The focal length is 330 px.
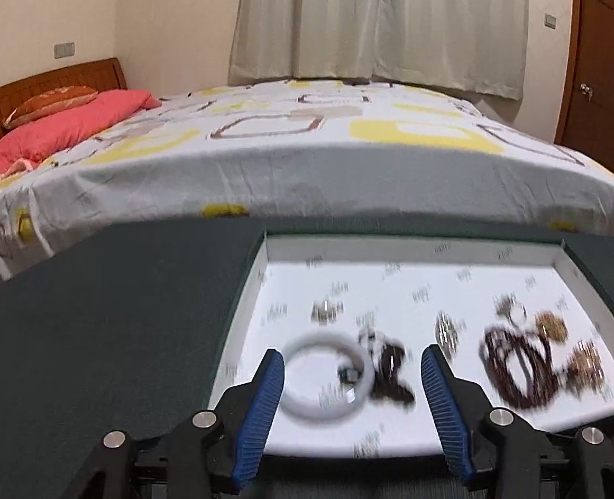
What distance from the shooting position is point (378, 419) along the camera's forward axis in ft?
0.587

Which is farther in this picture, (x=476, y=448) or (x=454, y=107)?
(x=454, y=107)

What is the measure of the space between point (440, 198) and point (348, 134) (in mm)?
182

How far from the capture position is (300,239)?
0.315 metres

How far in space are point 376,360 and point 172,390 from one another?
0.503 feet

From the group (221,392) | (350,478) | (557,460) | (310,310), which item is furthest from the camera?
(310,310)

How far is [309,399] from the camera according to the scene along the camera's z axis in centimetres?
19.7

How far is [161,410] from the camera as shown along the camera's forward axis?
0.635ft

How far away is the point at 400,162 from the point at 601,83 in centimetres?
219.5

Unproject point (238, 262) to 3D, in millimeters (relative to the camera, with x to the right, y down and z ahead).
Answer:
(-76, 14, 354)

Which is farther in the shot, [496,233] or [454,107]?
[454,107]

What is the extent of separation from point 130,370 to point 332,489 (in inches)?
7.15

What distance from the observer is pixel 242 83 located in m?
1.682

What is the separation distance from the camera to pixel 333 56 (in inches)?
60.25

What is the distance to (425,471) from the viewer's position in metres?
0.146

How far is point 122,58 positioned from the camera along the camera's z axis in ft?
5.364

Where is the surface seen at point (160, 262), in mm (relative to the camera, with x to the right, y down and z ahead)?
(-179, 12, 366)

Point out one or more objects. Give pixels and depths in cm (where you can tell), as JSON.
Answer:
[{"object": "small brooch", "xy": [326, 311], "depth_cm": 26.6}, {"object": "white-lined tray", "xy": [603, 315], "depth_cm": 20.3}, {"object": "white bangle", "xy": [323, 384]}]
